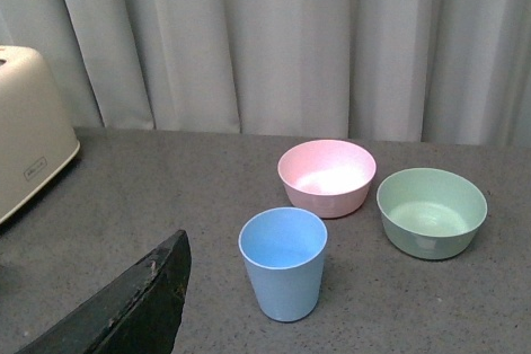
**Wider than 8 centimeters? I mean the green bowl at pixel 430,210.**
Yes

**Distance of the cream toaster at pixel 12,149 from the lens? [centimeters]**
52.5 centimeters

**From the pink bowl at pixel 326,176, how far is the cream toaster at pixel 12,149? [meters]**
0.379 meters

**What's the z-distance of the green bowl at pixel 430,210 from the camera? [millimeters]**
537 millimeters

